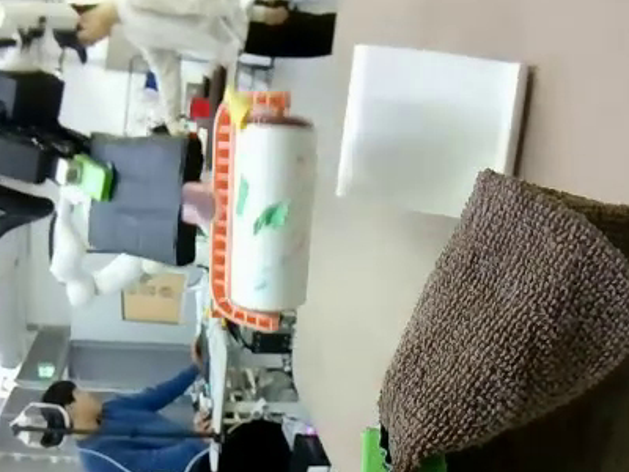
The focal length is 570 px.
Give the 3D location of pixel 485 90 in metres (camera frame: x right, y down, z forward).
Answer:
(0.106, -0.092, 0.340)

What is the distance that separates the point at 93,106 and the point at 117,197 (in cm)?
533.4

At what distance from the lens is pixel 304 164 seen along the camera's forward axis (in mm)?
286

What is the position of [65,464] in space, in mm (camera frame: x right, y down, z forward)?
(-1939, 1749, 3919)

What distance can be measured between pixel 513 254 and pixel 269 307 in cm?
19.8

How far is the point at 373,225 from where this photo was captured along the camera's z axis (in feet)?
1.892

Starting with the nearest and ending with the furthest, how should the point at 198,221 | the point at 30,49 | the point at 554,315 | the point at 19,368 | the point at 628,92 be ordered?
the point at 554,315 < the point at 628,92 < the point at 198,221 < the point at 30,49 < the point at 19,368

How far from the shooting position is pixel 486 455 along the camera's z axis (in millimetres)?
133

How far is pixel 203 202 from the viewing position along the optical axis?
0.314m

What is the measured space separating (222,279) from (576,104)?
0.221 m

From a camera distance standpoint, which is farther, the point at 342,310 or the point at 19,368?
the point at 19,368

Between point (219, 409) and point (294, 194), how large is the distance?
2.010 meters

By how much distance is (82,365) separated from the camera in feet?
16.525

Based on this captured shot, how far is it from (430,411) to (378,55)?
28.9 cm

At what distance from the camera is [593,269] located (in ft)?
0.363

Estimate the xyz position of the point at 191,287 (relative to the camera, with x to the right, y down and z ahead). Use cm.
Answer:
(-63.8, 25.9, 291.2)

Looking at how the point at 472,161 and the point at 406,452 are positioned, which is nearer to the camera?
the point at 406,452

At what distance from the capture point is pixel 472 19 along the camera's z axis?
0.410 m

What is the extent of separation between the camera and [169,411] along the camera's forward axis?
2610 millimetres

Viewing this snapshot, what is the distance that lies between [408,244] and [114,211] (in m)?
0.254

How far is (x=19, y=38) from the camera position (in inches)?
15.24

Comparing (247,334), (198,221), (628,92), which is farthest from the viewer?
(247,334)
